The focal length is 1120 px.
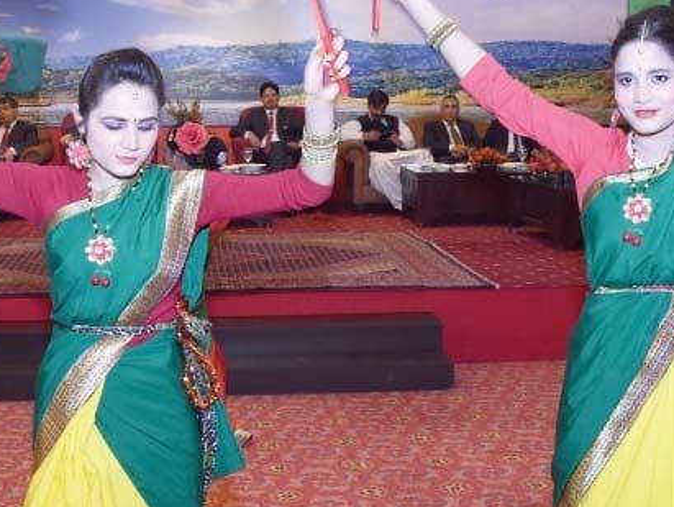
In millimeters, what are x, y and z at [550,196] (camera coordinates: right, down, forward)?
(1467, -395, 7801)

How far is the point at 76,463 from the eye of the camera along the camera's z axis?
74.8 inches

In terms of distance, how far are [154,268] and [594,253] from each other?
85cm

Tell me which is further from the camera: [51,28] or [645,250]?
[51,28]

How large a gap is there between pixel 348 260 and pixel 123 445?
16.0 feet

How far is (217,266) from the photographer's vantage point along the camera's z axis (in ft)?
21.4

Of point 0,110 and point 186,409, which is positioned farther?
point 0,110

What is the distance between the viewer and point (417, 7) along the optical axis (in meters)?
2.15

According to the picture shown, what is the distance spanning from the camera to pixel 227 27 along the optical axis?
10.1 meters

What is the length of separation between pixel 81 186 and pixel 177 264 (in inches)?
9.2

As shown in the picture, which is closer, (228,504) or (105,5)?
(228,504)

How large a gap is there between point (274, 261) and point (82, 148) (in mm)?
4630

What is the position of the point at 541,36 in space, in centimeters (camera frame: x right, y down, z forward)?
(191, -202, 1057)

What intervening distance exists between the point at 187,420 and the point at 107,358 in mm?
209

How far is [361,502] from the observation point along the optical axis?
3697 mm

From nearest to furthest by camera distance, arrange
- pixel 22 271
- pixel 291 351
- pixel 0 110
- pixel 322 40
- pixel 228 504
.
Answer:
1. pixel 322 40
2. pixel 228 504
3. pixel 291 351
4. pixel 22 271
5. pixel 0 110

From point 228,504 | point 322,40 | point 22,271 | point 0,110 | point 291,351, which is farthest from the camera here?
point 0,110

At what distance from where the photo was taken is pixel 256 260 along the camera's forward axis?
674 cm

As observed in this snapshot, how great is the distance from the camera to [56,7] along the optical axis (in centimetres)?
980

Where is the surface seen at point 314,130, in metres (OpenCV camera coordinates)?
(-0.04, -0.22, 1.99)

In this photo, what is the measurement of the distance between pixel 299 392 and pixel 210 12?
584 cm

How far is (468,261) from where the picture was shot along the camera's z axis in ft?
23.0

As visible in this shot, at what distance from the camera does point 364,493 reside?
379 cm
